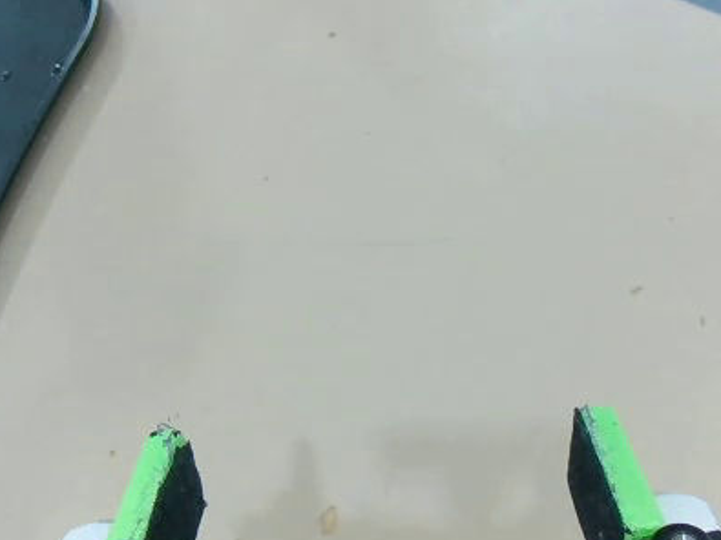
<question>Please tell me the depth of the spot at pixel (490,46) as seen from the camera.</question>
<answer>0.324 m</answer>
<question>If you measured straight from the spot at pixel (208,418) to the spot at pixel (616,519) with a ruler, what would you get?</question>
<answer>0.208 m</answer>
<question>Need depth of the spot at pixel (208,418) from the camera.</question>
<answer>0.274 m</answer>
